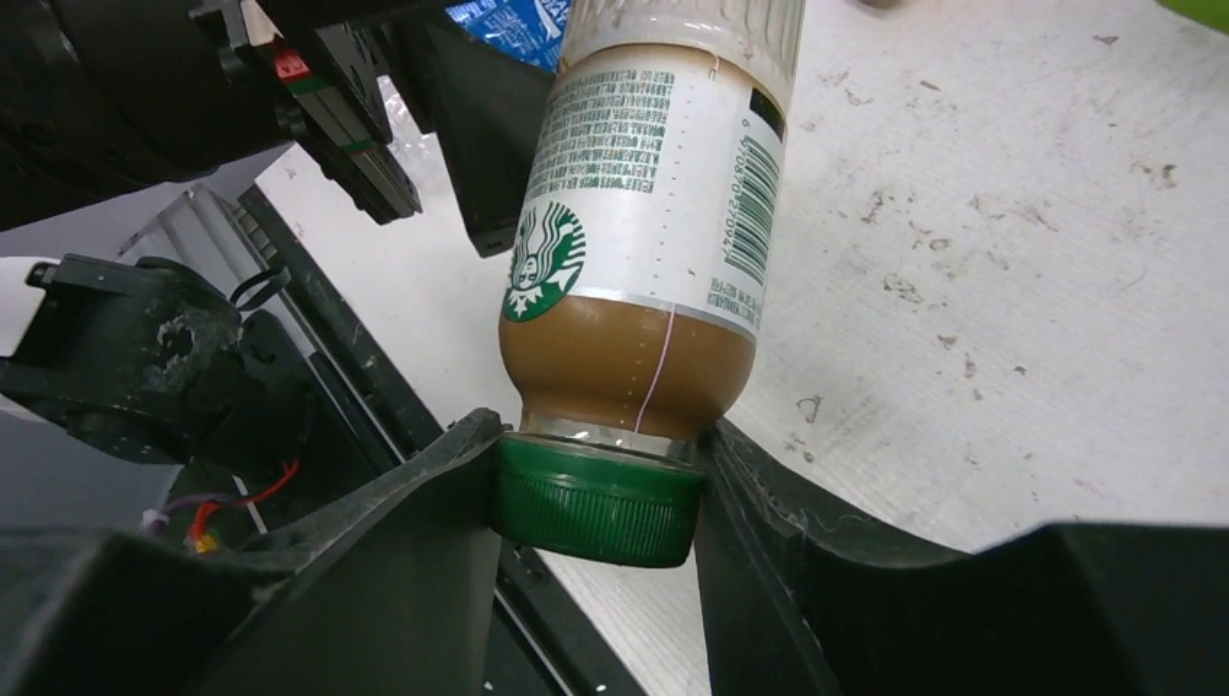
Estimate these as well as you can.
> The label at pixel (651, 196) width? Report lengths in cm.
5
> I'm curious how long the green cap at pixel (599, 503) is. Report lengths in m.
0.04
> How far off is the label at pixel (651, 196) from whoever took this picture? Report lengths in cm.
11
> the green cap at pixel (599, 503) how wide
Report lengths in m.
0.02
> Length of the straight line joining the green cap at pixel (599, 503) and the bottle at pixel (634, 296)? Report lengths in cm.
3
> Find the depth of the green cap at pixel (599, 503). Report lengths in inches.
4
